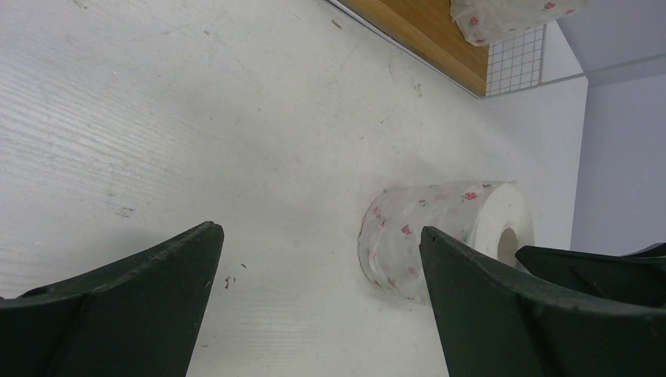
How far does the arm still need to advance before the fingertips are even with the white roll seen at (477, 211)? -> Roughly 65 mm
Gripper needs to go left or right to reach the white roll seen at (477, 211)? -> Right
